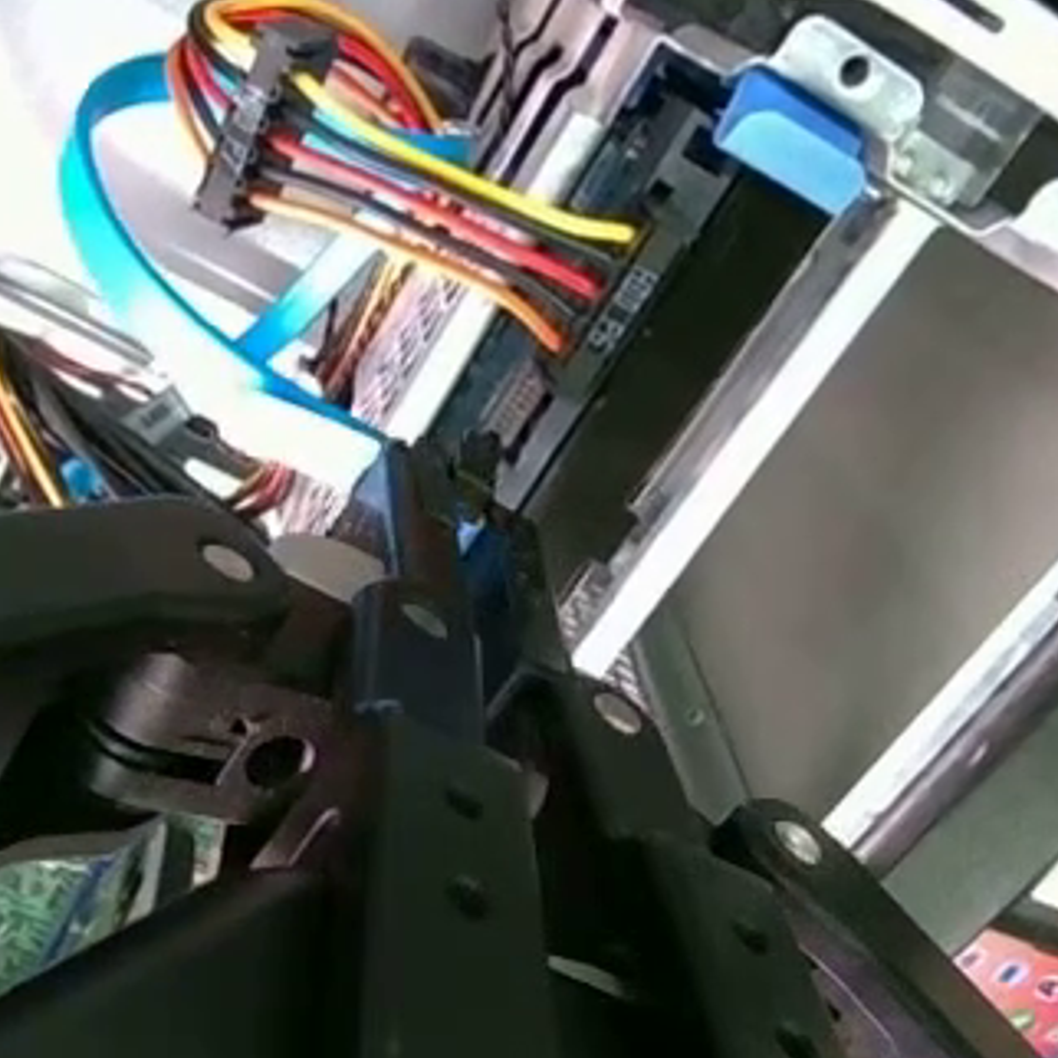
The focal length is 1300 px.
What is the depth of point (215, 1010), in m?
0.076
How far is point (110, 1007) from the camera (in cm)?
7.3
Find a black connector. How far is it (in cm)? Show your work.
Position in the image: (290, 50)
Edge pixels: (224, 228), (305, 23)
Size in pixels = √((305 − 224)² + (228 − 23)²) = 220 px
Actual size ≈ 2.5 cm
Distance from the camera = focal length × actual size ÷ size in pixels = 1300 × 2.5 ÷ 220 = 14.8 cm
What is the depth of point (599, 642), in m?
0.182
